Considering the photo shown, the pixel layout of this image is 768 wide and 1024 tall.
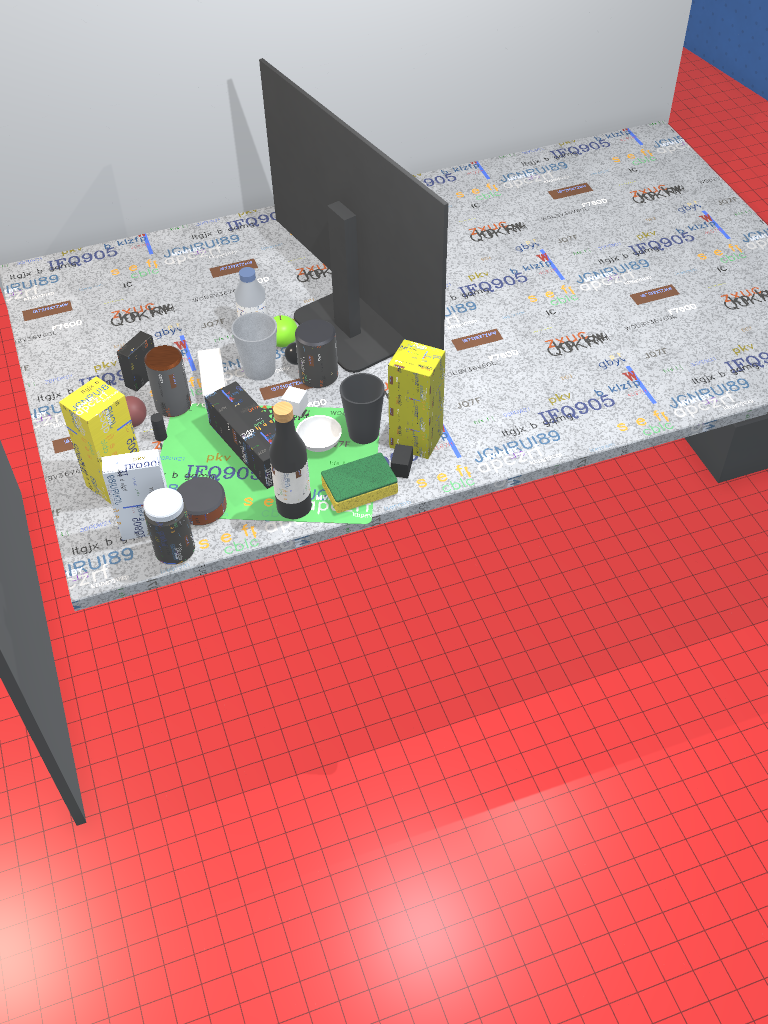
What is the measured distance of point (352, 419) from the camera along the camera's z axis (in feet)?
6.402

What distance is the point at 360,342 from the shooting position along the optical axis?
216.5 centimetres

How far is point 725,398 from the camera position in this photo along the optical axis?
81.24 inches

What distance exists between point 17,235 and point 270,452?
91.1 centimetres

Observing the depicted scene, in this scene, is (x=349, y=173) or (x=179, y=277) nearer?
(x=349, y=173)

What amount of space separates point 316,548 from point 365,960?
991 mm

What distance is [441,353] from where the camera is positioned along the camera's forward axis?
1.861 m

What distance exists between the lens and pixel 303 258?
2354 mm

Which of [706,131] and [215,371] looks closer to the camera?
[215,371]

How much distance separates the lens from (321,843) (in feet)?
7.370

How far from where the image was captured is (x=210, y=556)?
1.843 meters

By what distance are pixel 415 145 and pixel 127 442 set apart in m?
1.060

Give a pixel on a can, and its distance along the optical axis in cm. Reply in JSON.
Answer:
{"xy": [168, 380], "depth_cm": 198.1}

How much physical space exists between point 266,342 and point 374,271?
0.764 feet

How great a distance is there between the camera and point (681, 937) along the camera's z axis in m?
2.115

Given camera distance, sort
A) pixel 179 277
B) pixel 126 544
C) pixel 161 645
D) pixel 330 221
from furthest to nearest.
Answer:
1. pixel 161 645
2. pixel 179 277
3. pixel 330 221
4. pixel 126 544

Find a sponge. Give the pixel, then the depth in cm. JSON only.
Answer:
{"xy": [359, 482], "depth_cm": 189.6}

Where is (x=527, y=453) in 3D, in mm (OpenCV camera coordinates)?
(253, -103, 1982)

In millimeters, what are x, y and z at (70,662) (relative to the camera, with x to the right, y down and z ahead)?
(-707, 339, 2533)
